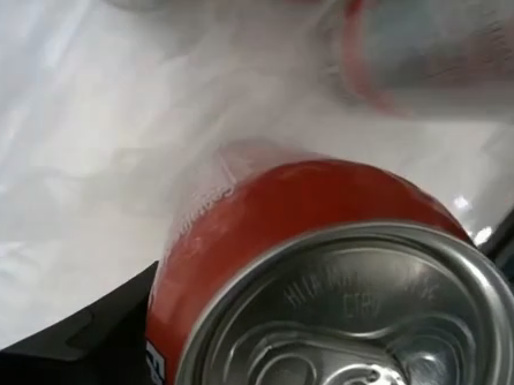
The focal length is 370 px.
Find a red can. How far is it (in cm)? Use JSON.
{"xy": [316, 287], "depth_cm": 6.1}
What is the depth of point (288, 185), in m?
0.07
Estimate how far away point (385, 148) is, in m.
0.18
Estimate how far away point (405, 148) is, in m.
0.18
